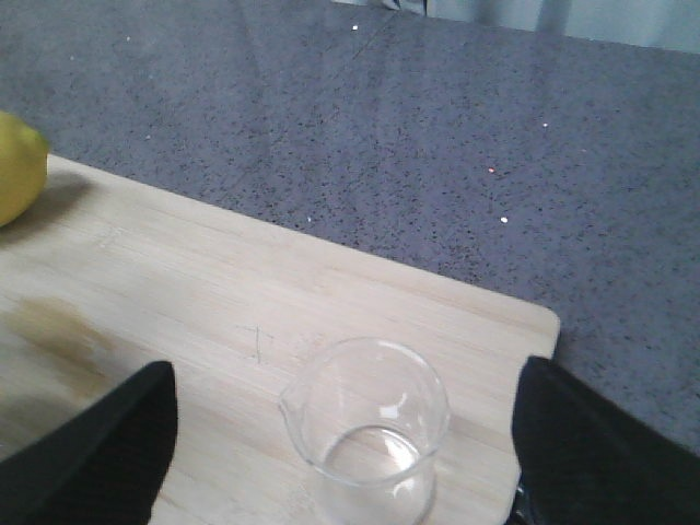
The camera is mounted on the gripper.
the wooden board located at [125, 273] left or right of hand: left
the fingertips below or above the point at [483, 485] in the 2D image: above
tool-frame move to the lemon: 18 centimeters to the left, then 2 centimeters up, then 21 centimeters forward
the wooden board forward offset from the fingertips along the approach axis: 18 centimeters
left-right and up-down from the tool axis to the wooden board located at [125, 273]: 12 centimeters to the left, then 4 centimeters down
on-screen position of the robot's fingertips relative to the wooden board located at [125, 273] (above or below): below
